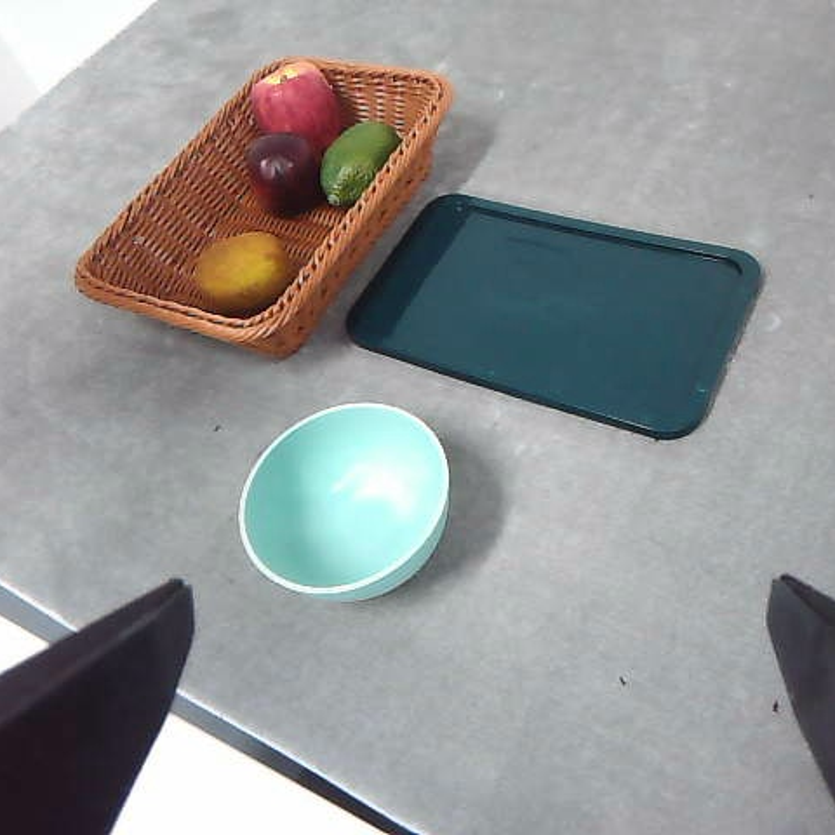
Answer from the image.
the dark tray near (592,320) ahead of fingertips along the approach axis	42.7 centimeters.
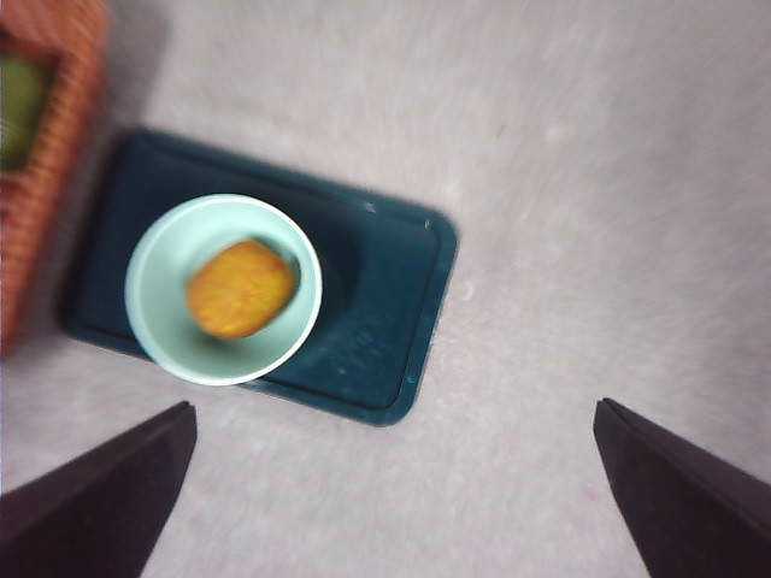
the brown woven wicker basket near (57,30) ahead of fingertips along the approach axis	32.4 centimeters.
